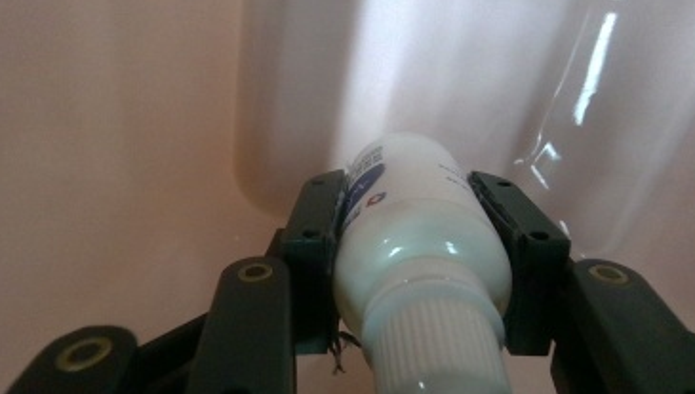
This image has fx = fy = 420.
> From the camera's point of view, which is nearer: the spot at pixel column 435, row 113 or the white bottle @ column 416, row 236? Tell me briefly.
The white bottle @ column 416, row 236, by the look of it.
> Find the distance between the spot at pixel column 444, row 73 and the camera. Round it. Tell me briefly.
Maybe 12 cm.
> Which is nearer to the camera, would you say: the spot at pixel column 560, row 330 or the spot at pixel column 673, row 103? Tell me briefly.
Going with the spot at pixel column 560, row 330.
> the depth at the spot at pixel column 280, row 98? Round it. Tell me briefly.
I'd say 13 cm.
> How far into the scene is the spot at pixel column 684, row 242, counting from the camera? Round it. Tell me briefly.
About 13 cm.
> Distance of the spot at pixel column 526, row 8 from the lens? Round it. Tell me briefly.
It's about 11 cm away.
